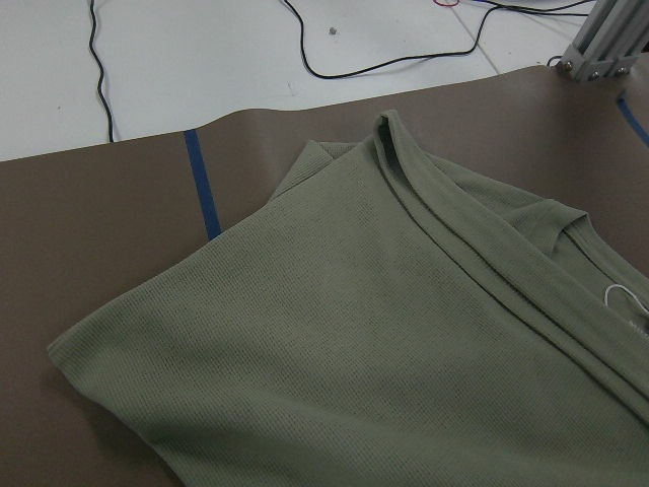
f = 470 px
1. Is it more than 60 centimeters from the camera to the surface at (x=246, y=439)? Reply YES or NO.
NO
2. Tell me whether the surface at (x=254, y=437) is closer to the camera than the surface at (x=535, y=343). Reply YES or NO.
YES
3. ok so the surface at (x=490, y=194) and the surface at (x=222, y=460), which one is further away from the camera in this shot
the surface at (x=490, y=194)
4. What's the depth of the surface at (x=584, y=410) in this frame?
29.7 centimeters
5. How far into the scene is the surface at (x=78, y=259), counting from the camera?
32.7 centimeters
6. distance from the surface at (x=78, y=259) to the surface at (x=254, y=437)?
17.3 centimeters
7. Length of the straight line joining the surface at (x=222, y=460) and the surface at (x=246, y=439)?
1.7 centimeters
